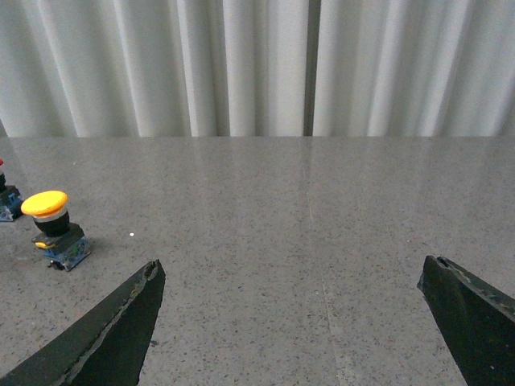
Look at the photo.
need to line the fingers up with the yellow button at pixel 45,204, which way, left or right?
left
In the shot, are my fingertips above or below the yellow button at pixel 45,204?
below
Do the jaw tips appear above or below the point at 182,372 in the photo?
above
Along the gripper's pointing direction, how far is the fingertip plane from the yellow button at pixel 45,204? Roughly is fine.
0.17 meters
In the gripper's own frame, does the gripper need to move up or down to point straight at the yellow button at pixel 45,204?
down
